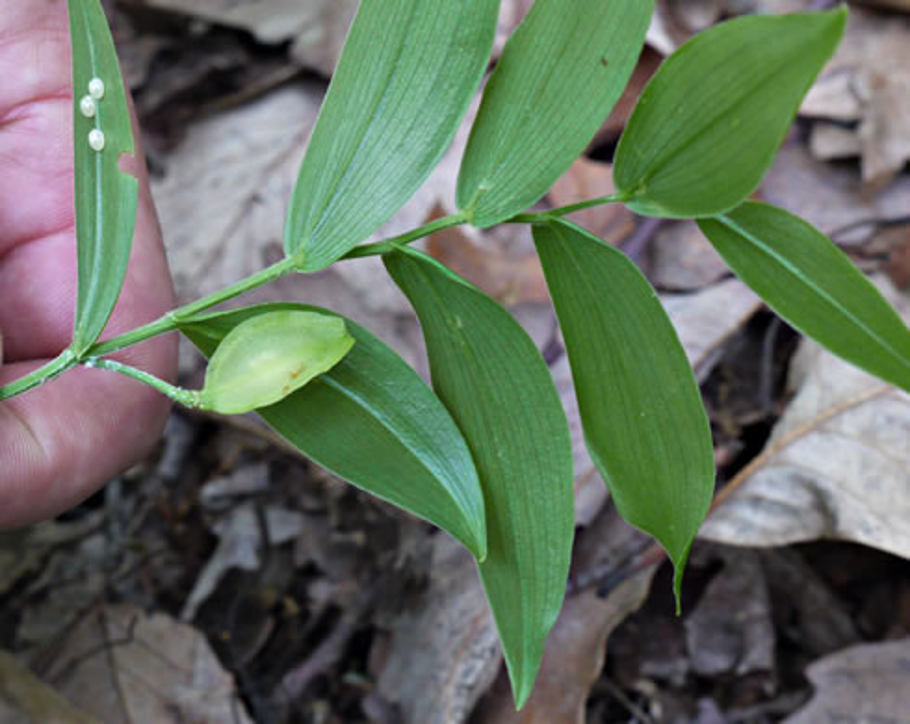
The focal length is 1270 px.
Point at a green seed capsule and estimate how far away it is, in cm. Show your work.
Pixel: (272, 359)
Opposite edges: (199, 396), (344, 325)
Size in pixels = √((344 - 199)² + (396 - 325)²) = 161 px
Actual size ≈ 2.0 cm
Distance = focal length · actual size / size in pixels = 1270 · 2.0 / 161 = 15.8 cm
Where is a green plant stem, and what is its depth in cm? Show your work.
Pixel: (192, 309)
Opposite edges: (86, 355), (292, 264)
Size in pixels = √((292 - 86)² + (355 - 264)²) = 225 px
Actual size ≈ 3.0 cm
Distance = focal length · actual size / size in pixels = 1270 · 3.0 / 225 = 16.9 cm
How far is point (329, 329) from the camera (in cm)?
16.1
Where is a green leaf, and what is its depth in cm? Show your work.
Pixel: (504, 450)
Opposite edges: (433, 260), (526, 698)
Size in pixels = √((526 - 433)² + (698 - 260)²) = 448 px
Actual size ≈ 6.1 cm
Distance = focal length · actual size / size in pixels = 1270 · 6.1 / 448 = 17.3 cm
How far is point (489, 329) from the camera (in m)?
0.173
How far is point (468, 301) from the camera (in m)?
0.172
